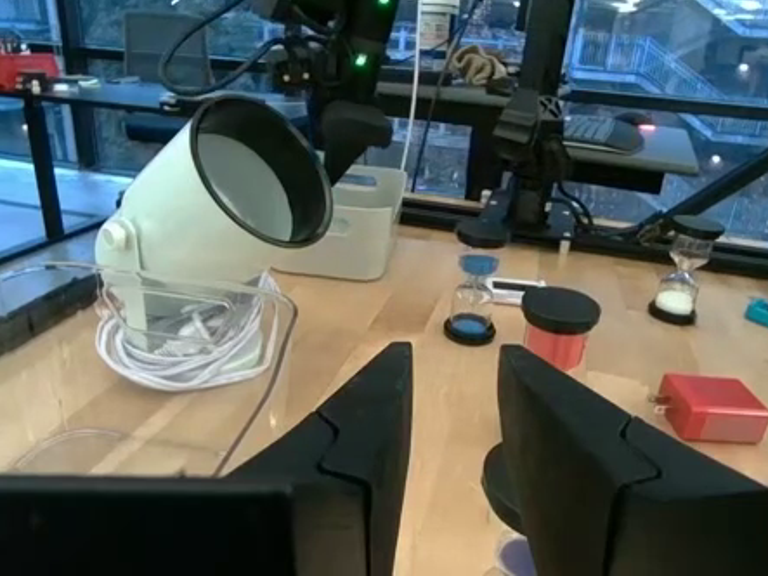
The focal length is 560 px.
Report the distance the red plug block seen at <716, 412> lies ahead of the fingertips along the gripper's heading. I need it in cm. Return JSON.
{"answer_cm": 22.2}
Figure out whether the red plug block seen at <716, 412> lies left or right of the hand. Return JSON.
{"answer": "right"}
